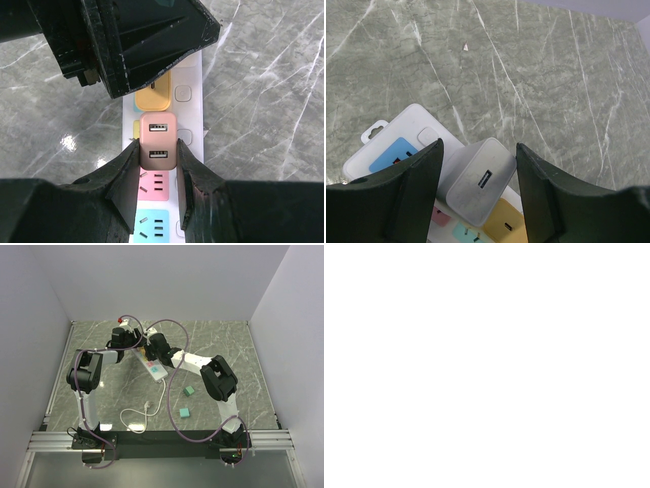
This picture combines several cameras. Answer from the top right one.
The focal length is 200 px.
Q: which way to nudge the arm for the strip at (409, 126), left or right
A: left
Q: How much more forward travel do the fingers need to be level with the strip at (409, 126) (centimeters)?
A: 2.4
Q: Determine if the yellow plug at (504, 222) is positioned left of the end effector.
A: No.
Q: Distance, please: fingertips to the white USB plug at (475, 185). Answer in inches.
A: 1.3
